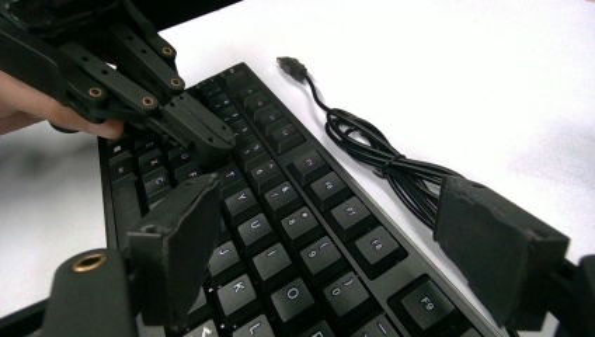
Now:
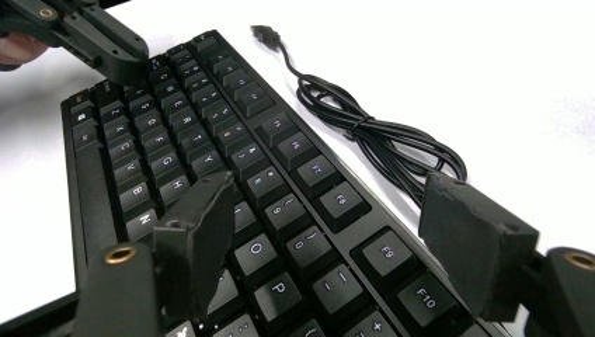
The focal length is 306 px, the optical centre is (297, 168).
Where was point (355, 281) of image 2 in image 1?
[393, 331]
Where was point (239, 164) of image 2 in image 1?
[272, 204]
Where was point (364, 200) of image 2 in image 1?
[399, 245]
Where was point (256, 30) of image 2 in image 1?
[282, 62]
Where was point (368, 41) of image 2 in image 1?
[394, 74]
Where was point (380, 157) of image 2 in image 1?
[413, 198]
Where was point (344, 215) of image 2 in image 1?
[380, 261]
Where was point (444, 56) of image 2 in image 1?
[472, 91]
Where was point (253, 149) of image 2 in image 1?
[286, 188]
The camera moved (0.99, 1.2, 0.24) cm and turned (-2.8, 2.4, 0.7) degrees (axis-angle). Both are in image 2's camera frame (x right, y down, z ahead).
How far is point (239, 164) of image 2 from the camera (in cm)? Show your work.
In image 1: (272, 204)
Lens distortion: small
Corrected for the turn = (272, 204) rotated by (2.8, -2.4, -0.7) degrees = (260, 189)
Shift in y = 189 - 164 = 25 px
Pixels from centre = 189 - 168 = 21 px
Depth = (focal length * move down - pixels from centre * move ahead) / shift = (306 * 1.2 - 21 * 0.24) / 25 = (367.2 - 5.04) / 25 = 362.16 / 25 = 14.5 cm
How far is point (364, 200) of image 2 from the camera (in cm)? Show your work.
In image 1: (399, 245)
Lens distortion: small
Corrected for the turn = (399, 245) rotated by (2.8, -2.4, -0.7) degrees = (385, 227)
Shift in y = 227 - 200 = 27 px
Pixels from centre = 227 - 168 = 59 px
Depth = (focal length * move down - pixels from centre * move ahead) / shift = (306 * 1.2 - 59 * 0.24) / 27 = (367.2 - 14.16) / 27 = 353.04 / 27 = 13.1 cm
